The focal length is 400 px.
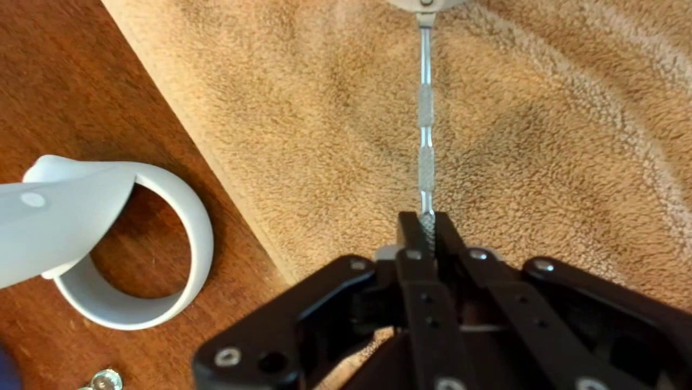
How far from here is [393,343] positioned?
0.09 m

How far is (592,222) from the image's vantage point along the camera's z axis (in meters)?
0.20

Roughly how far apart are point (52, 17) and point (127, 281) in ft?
0.53

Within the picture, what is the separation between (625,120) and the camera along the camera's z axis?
0.20m

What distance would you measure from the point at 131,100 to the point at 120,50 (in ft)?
0.09

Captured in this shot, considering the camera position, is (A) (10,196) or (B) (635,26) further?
(B) (635,26)

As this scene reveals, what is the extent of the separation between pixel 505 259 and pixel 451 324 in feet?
0.46

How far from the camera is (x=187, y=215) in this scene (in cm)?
20.9

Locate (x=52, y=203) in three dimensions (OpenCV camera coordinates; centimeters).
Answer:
(-12.6, 0.3, 16.9)

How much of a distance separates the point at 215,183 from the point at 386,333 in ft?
0.43

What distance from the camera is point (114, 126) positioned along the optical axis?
235mm

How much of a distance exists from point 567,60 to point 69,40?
275mm

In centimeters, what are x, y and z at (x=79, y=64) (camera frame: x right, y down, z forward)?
(-15.8, -7.7, 23.2)

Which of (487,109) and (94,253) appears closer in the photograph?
(487,109)

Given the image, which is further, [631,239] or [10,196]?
[631,239]

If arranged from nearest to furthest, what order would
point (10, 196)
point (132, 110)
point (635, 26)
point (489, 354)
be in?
point (489, 354), point (10, 196), point (635, 26), point (132, 110)

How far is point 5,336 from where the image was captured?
260 mm

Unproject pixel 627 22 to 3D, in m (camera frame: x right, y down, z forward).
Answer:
(0.136, -0.085, 0.193)

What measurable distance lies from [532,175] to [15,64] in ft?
0.99

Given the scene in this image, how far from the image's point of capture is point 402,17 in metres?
0.20

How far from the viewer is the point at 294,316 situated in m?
0.10

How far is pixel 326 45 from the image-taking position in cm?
21.1

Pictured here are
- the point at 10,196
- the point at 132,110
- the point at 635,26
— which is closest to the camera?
the point at 10,196
